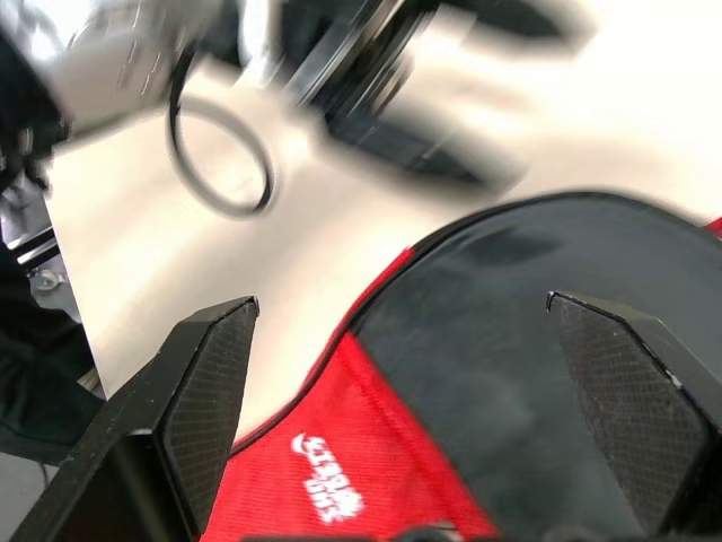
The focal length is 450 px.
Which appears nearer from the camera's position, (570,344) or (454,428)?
(570,344)

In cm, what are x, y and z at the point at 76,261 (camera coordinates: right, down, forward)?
(-19.7, -0.7, 30.8)

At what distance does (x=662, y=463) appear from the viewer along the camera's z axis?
2.61 inches

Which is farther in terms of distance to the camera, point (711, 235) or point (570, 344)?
point (711, 235)

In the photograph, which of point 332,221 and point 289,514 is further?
point 332,221

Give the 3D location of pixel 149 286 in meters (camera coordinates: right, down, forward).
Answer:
(-0.131, 0.010, 0.281)

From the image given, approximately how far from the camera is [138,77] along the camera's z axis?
7.64 inches

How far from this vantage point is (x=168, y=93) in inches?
8.36

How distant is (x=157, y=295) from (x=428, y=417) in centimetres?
18.4

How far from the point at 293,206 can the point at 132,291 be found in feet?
0.385

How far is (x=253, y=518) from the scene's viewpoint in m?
0.174

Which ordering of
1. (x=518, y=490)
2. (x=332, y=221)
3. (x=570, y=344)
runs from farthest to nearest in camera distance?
(x=332, y=221)
(x=518, y=490)
(x=570, y=344)

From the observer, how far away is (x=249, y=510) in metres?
0.176

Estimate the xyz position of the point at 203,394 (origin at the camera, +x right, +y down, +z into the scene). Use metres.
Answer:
(-0.025, 0.020, 0.072)

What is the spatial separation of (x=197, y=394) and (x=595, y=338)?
7.5cm

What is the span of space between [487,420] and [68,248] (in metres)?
0.306

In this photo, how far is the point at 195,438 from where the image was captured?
0.069 metres

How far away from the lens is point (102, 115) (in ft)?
0.659

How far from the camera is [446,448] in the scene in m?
0.178

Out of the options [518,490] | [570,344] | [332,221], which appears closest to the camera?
[570,344]

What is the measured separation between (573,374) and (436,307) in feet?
0.388

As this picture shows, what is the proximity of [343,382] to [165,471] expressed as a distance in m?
0.142

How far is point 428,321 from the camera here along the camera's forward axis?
0.692ft
